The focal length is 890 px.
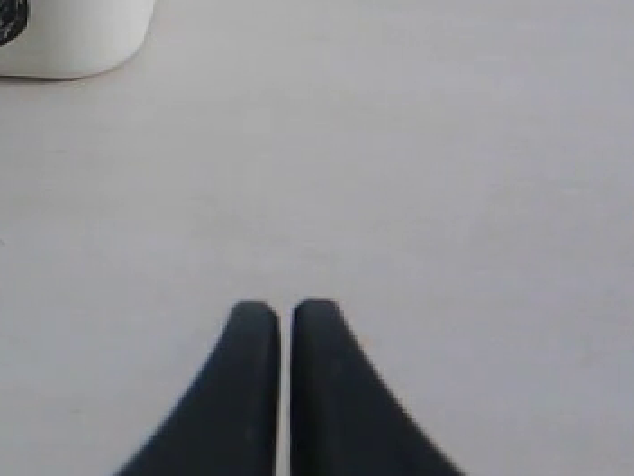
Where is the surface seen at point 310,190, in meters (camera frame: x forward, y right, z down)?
(0.419, -0.003, -0.022)

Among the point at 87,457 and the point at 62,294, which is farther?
the point at 62,294

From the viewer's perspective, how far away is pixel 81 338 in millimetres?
343

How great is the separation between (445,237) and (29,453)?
0.638ft

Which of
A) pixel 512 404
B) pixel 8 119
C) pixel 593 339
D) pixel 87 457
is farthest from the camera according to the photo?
pixel 8 119

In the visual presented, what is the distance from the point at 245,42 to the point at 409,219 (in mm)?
173

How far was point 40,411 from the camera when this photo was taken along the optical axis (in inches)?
12.57

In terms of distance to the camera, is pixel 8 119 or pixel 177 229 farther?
pixel 8 119

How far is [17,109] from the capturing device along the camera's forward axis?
1.468ft

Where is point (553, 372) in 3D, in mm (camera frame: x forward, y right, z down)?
(352, 90, 50)

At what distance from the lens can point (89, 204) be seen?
39.9 centimetres

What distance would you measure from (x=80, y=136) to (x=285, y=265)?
13.3 centimetres

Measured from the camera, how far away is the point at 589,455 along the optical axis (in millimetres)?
327

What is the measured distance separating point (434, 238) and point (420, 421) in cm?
9.7

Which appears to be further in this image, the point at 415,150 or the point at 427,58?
the point at 427,58

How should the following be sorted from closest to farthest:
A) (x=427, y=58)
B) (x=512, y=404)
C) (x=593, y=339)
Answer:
(x=512, y=404)
(x=593, y=339)
(x=427, y=58)

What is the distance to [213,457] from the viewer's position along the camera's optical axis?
0.08 metres

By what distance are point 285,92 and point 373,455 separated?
40.9cm

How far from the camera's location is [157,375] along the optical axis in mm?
334

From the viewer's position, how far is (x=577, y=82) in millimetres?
512

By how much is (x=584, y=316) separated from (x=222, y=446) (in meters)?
0.32

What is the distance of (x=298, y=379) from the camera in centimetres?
9.9

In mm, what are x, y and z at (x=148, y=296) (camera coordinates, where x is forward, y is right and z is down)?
(361, -68, 23)
